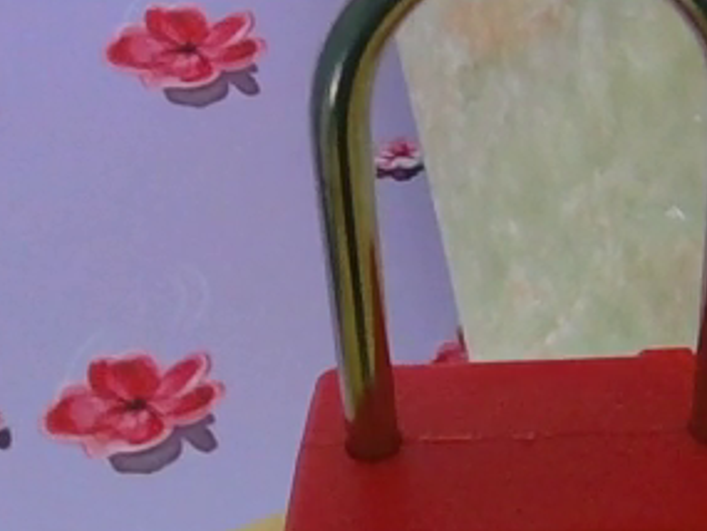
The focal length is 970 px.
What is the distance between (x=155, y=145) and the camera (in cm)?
77.3

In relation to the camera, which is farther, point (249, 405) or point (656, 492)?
point (249, 405)

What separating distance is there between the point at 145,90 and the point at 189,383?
8.94 inches

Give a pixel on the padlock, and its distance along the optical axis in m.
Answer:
(549, 529), 0.073 m

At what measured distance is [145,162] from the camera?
2.525ft

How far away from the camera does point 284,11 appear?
81.0 cm

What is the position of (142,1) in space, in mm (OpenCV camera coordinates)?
(-164, -210, 788)

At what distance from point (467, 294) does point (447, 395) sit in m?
0.584

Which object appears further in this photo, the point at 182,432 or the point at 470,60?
the point at 182,432

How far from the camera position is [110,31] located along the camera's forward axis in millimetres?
780

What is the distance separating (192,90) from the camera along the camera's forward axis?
0.785m

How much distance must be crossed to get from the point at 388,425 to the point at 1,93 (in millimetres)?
736

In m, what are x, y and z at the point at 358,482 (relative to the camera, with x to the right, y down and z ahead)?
(0.001, 0.017, 0.080)

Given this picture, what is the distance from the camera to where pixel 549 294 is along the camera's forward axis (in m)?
0.539

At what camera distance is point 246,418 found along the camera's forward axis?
0.751 meters

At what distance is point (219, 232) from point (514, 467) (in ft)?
2.306

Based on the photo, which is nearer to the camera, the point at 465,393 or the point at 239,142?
the point at 465,393

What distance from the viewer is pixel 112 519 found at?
2.372ft
